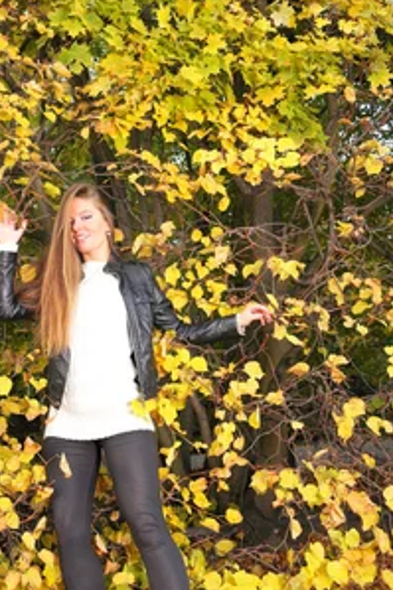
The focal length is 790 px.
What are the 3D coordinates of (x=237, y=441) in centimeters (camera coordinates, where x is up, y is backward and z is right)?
(-60, -333, 17)

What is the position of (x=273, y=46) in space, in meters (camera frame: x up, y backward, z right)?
(1.09, -3.40, 0.34)

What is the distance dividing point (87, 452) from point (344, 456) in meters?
1.20

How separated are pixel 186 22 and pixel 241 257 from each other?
4.93ft

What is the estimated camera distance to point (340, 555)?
134 inches

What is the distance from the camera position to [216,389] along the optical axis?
11.9 feet

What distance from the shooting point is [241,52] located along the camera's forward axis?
3.41 meters

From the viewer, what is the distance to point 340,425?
129 inches

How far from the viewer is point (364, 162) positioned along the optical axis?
355 centimetres

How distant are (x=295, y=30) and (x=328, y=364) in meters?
1.79

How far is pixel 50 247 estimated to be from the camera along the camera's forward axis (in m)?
3.18

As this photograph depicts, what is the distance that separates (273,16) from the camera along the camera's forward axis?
134 inches

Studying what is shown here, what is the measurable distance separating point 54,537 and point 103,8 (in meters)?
2.37

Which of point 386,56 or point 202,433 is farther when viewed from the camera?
point 202,433

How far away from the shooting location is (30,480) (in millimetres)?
3170

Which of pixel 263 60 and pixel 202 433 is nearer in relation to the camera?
pixel 263 60

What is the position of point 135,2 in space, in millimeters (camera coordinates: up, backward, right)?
(1292, -3400, -270)

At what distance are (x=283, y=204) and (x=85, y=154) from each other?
132 centimetres

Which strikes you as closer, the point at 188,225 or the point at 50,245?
the point at 50,245

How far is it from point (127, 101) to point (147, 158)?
0.85ft

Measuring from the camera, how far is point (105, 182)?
4.49 m
